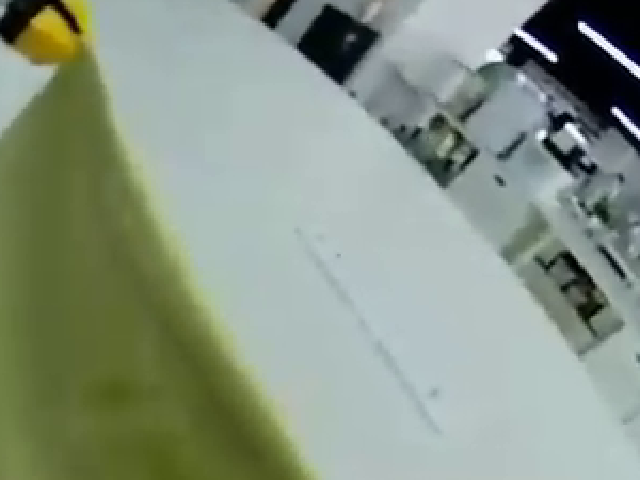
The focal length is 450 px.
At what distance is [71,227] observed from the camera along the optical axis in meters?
0.173

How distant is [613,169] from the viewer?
4.798 metres

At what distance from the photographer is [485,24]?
9.575ft

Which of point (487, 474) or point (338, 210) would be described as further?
point (338, 210)

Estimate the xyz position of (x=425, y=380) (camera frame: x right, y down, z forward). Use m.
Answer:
(0.113, 0.148, 0.452)

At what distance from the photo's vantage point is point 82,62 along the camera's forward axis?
226mm

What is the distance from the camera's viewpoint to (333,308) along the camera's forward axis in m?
0.461

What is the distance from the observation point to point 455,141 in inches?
113.15

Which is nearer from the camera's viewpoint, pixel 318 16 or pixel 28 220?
pixel 28 220

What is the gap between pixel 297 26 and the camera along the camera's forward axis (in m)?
3.001

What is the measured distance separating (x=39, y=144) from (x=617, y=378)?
2.357 metres

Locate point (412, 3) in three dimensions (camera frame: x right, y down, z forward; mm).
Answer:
(514, -1540, 2525)

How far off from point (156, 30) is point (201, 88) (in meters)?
0.297

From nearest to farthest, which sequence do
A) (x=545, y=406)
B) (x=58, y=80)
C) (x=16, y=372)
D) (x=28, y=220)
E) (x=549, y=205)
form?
(x=16, y=372), (x=28, y=220), (x=58, y=80), (x=545, y=406), (x=549, y=205)

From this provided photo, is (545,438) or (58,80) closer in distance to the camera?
(58,80)

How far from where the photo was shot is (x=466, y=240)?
0.867 metres

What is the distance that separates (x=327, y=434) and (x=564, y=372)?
58.1 centimetres

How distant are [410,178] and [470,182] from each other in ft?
5.120

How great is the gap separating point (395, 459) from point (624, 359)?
204.5 cm

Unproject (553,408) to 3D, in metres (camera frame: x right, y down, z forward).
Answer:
(0.355, 0.238, 0.579)

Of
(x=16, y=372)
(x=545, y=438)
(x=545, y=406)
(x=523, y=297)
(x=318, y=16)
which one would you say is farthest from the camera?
(x=318, y=16)

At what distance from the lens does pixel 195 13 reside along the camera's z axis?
3.773ft

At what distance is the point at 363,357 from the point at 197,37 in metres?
0.875
